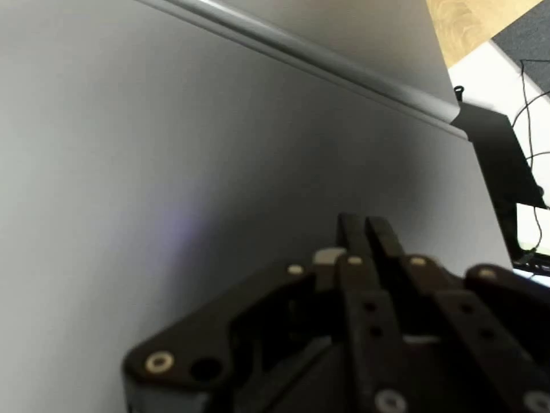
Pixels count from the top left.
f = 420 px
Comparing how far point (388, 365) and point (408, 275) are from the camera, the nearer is point (388, 365).
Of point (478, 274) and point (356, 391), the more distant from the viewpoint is point (478, 274).
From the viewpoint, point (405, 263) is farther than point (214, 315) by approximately 2.7 cm.
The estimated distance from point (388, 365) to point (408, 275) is 5.0 cm.
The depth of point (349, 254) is 13.2 cm.
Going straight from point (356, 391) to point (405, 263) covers 6.4 cm.
